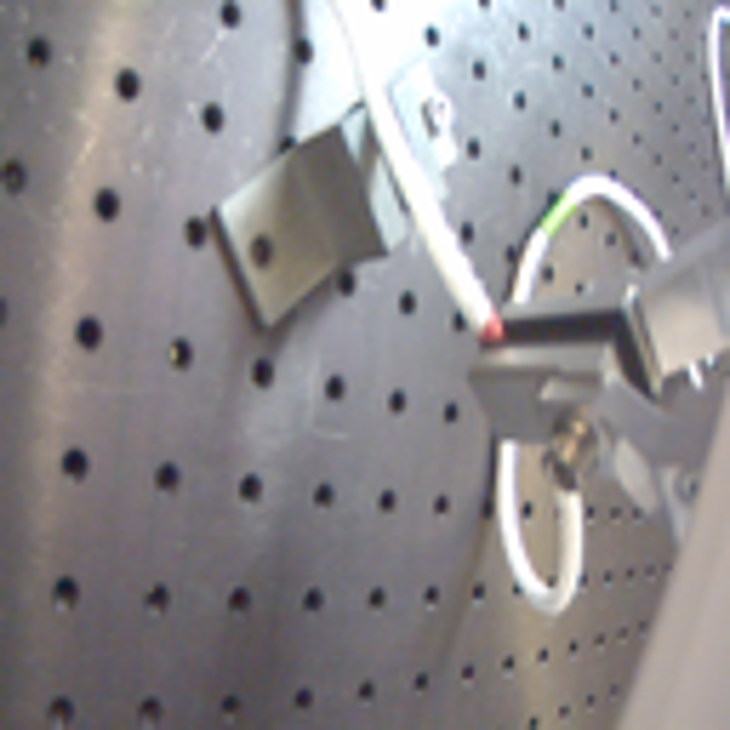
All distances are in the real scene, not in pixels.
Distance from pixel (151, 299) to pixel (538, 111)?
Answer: ~17.1 cm
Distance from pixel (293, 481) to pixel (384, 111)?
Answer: ~8.2 cm
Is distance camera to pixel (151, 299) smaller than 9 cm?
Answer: Nope
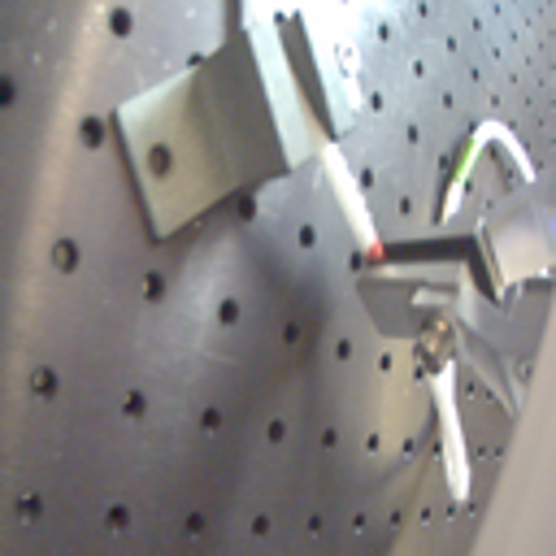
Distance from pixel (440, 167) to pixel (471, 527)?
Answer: ~15.3 cm
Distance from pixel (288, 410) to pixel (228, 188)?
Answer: ~5.8 cm
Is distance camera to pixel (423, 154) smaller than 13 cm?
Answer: Nope
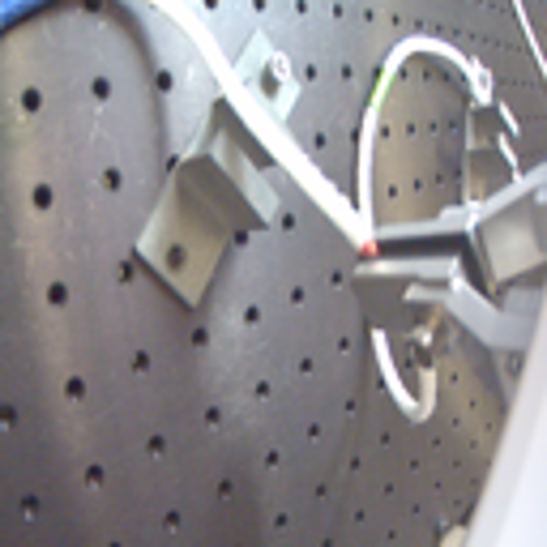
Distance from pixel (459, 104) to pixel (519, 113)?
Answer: ~11.9 cm
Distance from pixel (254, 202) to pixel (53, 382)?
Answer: ~8.1 cm
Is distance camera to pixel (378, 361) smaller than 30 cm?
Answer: Yep
